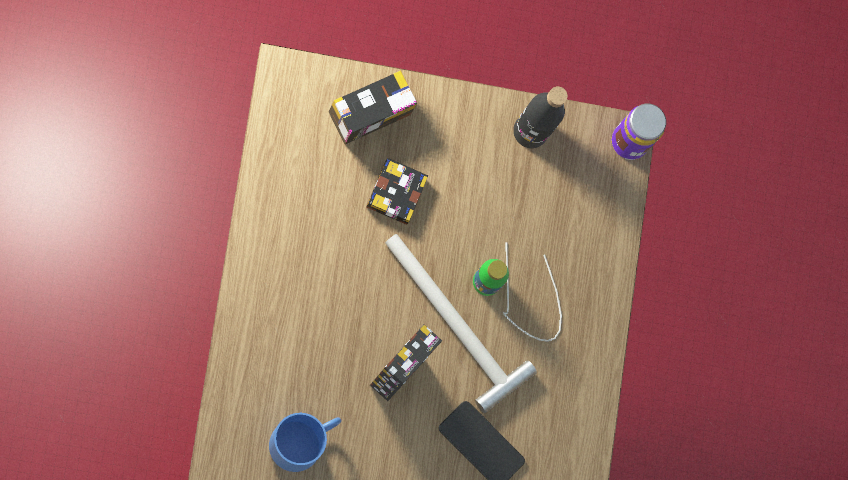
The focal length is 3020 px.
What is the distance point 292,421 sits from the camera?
4.87 metres

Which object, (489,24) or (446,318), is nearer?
(446,318)

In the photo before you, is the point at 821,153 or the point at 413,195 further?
the point at 821,153

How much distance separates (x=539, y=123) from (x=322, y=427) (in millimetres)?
607

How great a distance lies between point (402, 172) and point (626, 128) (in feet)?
1.23

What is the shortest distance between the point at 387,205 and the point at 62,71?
1.15 meters

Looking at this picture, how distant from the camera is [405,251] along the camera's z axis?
494.4 cm

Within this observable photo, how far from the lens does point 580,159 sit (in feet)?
16.57

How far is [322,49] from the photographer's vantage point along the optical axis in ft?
19.55

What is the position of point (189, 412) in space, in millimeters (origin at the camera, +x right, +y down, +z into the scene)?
(-448, 329, 5767)

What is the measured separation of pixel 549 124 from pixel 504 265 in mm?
241

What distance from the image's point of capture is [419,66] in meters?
5.98

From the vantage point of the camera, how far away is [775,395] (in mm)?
5955

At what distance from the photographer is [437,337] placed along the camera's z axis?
4768 mm

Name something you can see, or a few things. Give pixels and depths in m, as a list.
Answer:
- mug (299, 441): 4.873 m

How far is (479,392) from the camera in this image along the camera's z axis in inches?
194.49

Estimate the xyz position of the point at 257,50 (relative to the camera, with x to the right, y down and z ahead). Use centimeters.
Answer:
(-32.8, -37.3, 593.9)
